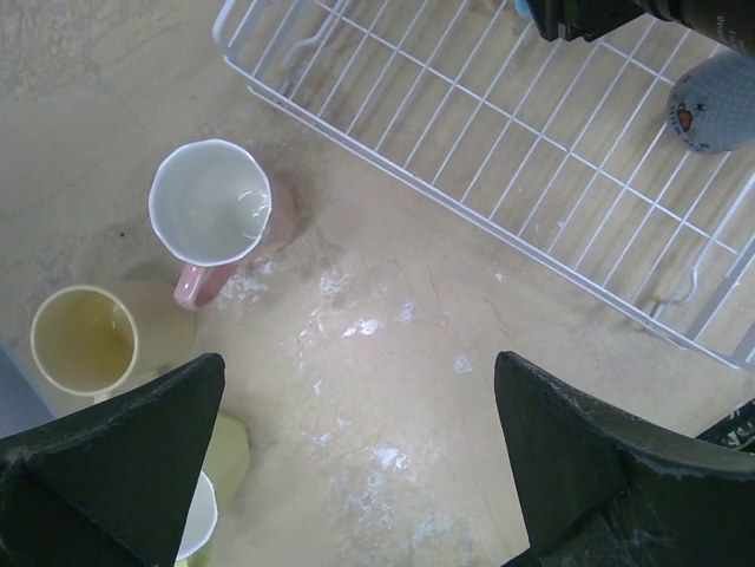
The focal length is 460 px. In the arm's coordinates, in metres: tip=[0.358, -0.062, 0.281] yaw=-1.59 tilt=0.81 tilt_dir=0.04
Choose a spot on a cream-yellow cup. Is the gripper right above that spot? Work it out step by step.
Cream-yellow cup: at (103, 336)
Going straight down, the gripper lands at: (387, 307)
Error right in the image ≈ -0.238 m
Error up in the image ≈ -0.024 m
Image right, in the arm's axes = (cos(yaw), sin(yaw)) = (cos(-1.59), sin(-1.59)) = (-0.019, -1.000)
Image up, in the arm's axes = (-sin(yaw), cos(yaw)) = (1.000, -0.019)
Move = error right × image right + error up × image up = -0.238 × (-0.019, -1.000) + (-0.024) × (1.000, -0.019) = (-0.019, 0.238) m
New position = tip + move = (0.358, -0.062) + (-0.019, 0.238) = (0.339, 0.176) m
Distance to move = √((-0.019)² + 0.238²) = 0.239 m
Lined up (within 0.02 m)? 0.239 ≥ 0.02, so no
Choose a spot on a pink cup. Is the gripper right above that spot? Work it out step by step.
Pink cup: at (218, 213)
Going straight down, the gripper lands at: (387, 307)
Error right in the image ≈ -0.143 m
Error up in the image ≈ 0.080 m
Image right, in the arm's axes = (cos(yaw), sin(yaw)) = (cos(-1.59), sin(-1.59)) = (-0.019, -1.000)
Image up, in the arm's axes = (-sin(yaw), cos(yaw)) = (1.000, -0.019)
Move = error right × image right + error up × image up = -0.143 × (-0.019, -1.000) + 0.080 × (1.000, -0.019) = (0.083, 0.141) m
New position = tip + move = (0.358, -0.062) + (0.083, 0.141) = (0.441, 0.079) m
Distance to move = √(0.083² + 0.141²) = 0.164 m
Lined up (within 0.02 m)? 0.164 ≥ 0.02, so no
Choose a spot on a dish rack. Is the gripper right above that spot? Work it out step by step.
Dish rack: at (538, 138)
Going straight down, the gripper lands at: (387, 307)
Error right in the image ≈ 0.130 m
Error up in the image ≈ 0.149 m
Image right, in the arm's axes = (cos(yaw), sin(yaw)) = (cos(-1.59), sin(-1.59)) = (-0.019, -1.000)
Image up, in the arm's axes = (-sin(yaw), cos(yaw)) = (1.000, -0.019)
Move = error right × image right + error up × image up = 0.130 × (-0.019, -1.000) + 0.149 × (1.000, -0.019) = (0.147, -0.133) m
New position = tip + move = (0.358, -0.062) + (0.147, -0.133) = (0.505, -0.195) m
Distance to move = √(0.147² + (-0.133)²) = 0.198 m
Lined up (within 0.02 m)? 0.198 ≥ 0.02, so no
